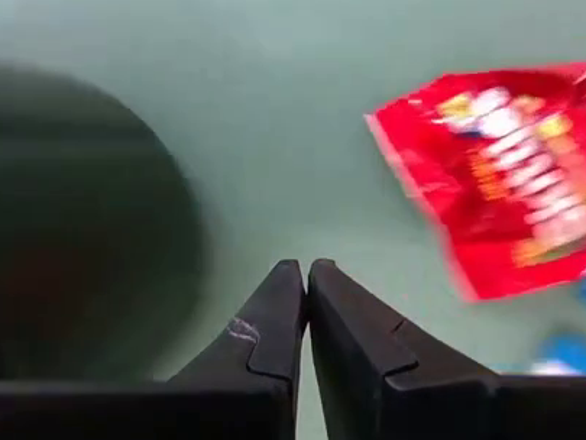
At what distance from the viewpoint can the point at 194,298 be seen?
0.730ft

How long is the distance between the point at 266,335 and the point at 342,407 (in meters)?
0.020

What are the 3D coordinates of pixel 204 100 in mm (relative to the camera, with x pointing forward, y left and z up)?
(206, 39, 53)

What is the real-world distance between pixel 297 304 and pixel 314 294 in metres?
0.011

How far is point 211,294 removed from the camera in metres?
0.221

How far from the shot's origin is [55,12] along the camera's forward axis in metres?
0.224

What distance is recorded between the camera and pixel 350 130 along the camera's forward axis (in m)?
0.188

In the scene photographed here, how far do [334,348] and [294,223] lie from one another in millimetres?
121

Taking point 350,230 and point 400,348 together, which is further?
point 350,230

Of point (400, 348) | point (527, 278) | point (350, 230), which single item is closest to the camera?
point (400, 348)

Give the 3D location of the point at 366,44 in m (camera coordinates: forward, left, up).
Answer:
(0.181, -0.028, 0.068)

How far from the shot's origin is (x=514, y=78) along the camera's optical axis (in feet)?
0.526

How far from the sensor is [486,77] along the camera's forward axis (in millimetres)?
163

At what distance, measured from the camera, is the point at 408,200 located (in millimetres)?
185

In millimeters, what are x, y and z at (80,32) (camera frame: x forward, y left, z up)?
(221, 104, 91)

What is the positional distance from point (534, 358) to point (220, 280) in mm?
131

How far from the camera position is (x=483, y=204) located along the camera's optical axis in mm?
166

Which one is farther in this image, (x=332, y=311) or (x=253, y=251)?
(x=253, y=251)

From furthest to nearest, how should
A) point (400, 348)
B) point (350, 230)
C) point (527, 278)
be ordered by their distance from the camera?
point (350, 230), point (527, 278), point (400, 348)

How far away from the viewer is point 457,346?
0.190 meters

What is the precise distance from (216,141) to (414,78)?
0.086 m

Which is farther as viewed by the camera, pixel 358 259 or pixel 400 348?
pixel 358 259

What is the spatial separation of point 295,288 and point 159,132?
6.00 inches
